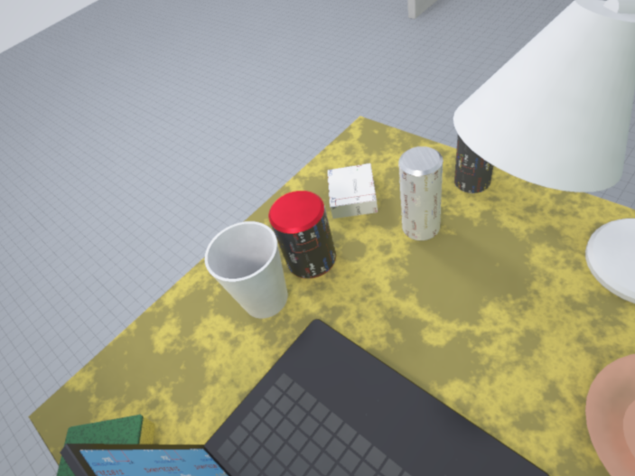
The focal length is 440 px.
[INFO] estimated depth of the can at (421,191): 22 in
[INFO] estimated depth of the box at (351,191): 27 in
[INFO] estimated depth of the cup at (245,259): 24 in
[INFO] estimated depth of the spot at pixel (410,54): 100 in
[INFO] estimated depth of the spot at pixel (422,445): 18 in
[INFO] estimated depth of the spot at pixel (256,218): 28 in
